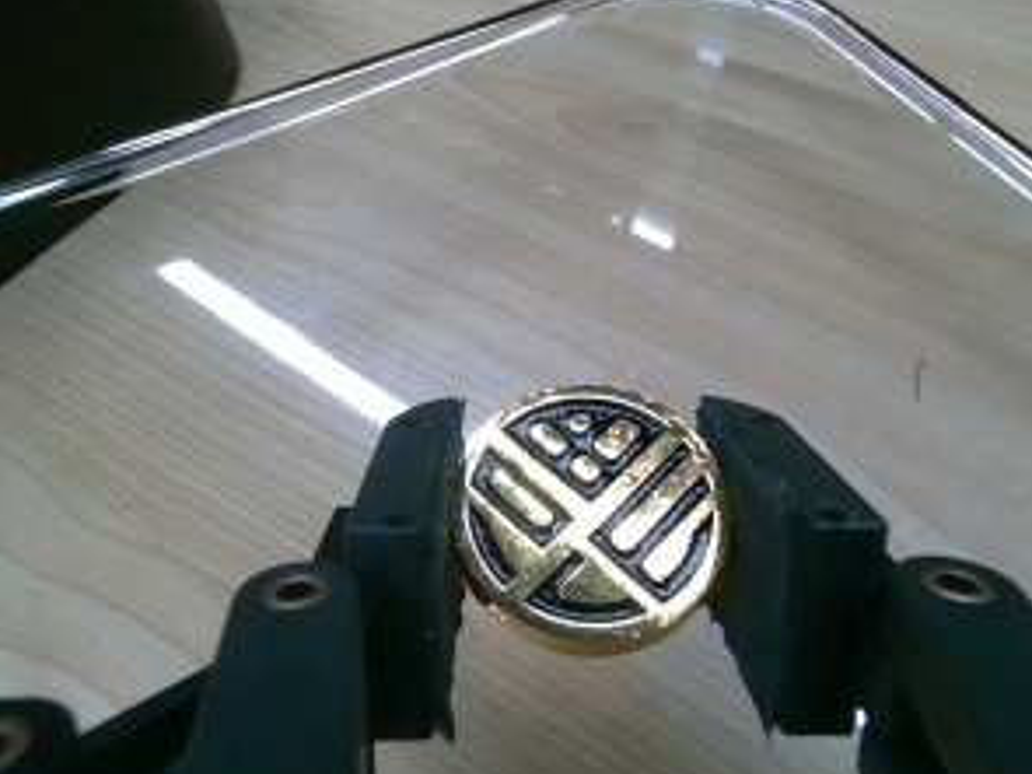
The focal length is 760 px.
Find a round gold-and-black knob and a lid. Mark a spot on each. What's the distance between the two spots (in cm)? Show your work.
Round gold-and-black knob: at (589, 516), depth ≈ 8.8 cm
Lid: at (823, 208), depth ≈ 18.9 cm
Offset in the image plane ≈ 9.2 cm
Depth offset = 18.9 - 8.8 = 10.1 cm
Straight-line distance = √(offset in the image plane² + depth offset²) = √(9.2² + 10.1²) = 13.7 cm
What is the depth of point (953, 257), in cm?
17.8
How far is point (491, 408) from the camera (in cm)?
16.6
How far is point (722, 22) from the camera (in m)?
0.23
